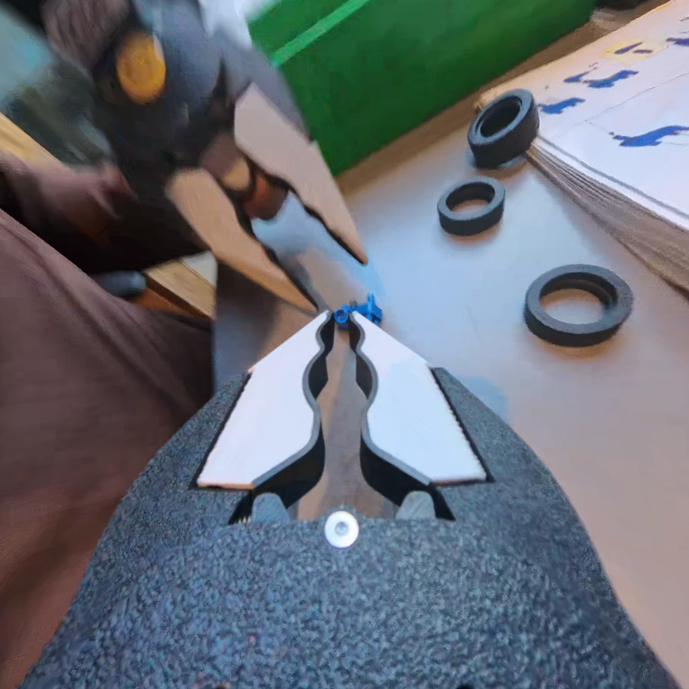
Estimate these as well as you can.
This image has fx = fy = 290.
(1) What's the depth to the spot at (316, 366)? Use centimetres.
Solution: That's 10.0 cm.
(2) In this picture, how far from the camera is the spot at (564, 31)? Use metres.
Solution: Depth: 0.255 m.
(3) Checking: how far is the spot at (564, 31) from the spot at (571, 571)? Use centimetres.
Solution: Close to 40.6 cm.
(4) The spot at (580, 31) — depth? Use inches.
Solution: I'd estimate 10.0 in.
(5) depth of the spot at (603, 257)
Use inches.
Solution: Looks like 6.3 in.
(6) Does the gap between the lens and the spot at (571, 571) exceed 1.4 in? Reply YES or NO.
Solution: YES
